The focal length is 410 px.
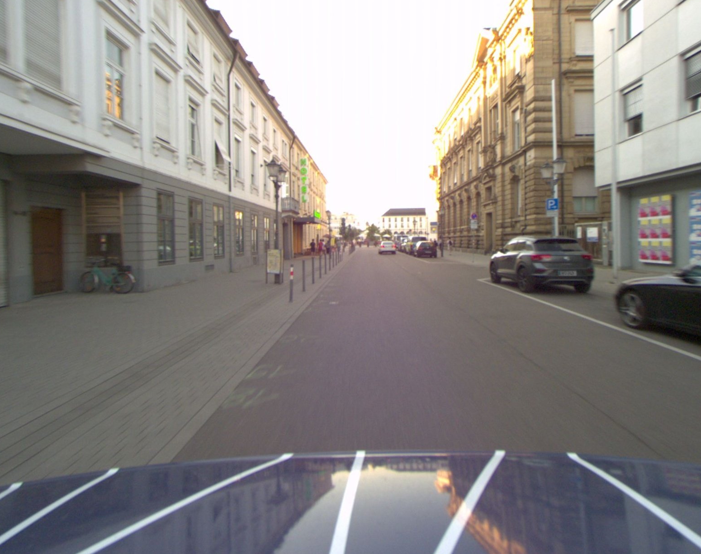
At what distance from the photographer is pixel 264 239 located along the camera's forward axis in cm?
2733

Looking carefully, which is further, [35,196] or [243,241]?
[243,241]

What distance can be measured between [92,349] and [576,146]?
27.3 meters

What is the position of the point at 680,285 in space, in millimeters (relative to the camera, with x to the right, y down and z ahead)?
(4467, 107, 5456)

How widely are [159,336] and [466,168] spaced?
4110 centimetres

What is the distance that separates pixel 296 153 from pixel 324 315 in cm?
3307

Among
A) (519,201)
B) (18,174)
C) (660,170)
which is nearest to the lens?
(18,174)

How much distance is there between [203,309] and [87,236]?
534 cm

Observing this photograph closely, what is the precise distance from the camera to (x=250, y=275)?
19.8 meters

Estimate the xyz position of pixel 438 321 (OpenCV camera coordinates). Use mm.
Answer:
(1770, 850, 8191)

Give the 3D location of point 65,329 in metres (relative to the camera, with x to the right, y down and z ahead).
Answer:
(-5.55, 0.99, 8.31)

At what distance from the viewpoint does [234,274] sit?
2000 cm

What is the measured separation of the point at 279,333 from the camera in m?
7.63

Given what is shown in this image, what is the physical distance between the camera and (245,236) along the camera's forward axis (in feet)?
76.0

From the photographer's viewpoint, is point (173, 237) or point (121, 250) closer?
point (121, 250)

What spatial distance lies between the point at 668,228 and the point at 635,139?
358 cm

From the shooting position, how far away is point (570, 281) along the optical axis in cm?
1036

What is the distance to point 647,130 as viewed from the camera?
14.4 metres

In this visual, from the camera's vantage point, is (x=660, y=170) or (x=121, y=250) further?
(x=660, y=170)

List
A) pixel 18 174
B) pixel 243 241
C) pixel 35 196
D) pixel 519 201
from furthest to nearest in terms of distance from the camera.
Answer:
pixel 519 201 → pixel 243 241 → pixel 35 196 → pixel 18 174

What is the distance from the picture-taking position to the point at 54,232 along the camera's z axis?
12.0 metres

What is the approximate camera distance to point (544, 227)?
25.2m

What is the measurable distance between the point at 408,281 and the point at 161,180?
9333mm
